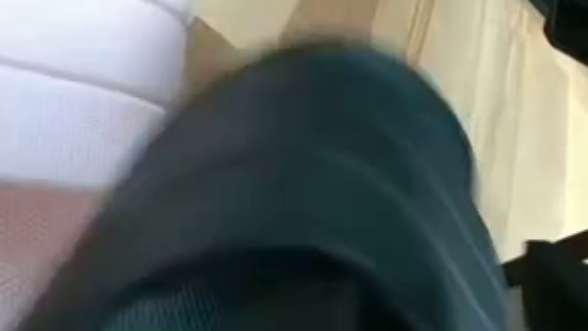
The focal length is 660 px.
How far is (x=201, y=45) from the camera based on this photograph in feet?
0.795

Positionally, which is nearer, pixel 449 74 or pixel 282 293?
pixel 282 293

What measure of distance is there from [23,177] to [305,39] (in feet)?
0.520

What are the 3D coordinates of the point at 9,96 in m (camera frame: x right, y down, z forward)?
(-0.056, -0.014, 0.139)

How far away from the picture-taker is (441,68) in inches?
13.15

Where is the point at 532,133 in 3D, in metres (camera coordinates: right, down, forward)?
(0.139, -0.019, 0.367)

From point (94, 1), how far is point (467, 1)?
0.912 feet

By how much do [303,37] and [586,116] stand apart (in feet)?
0.793

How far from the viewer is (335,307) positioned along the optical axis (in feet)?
0.265

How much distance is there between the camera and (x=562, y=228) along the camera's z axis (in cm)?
34.7

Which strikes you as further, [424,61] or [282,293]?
[424,61]

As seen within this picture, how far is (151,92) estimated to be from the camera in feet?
0.515

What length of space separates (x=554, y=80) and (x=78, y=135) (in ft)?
1.134

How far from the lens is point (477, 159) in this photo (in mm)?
322

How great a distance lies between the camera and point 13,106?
139 mm

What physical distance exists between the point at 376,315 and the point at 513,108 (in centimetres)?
29.8

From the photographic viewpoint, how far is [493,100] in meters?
0.353

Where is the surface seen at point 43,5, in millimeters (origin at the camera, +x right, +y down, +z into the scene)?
(-51, -33, 144)

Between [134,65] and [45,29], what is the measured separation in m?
0.020

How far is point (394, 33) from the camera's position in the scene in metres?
0.320
